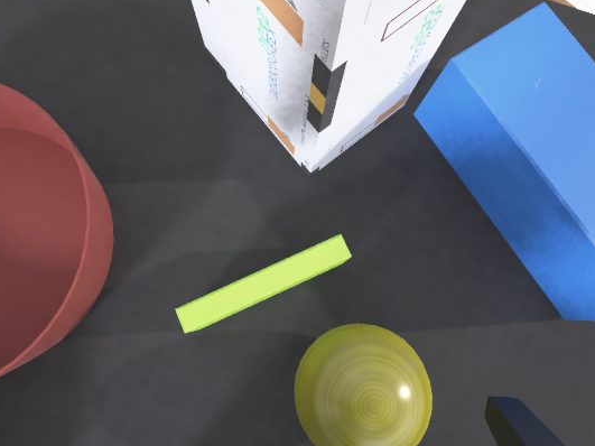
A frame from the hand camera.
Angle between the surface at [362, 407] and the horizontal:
9°
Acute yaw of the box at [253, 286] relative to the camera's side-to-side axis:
25°
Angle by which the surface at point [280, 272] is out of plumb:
90°
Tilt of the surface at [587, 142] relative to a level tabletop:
0°
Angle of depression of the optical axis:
79°
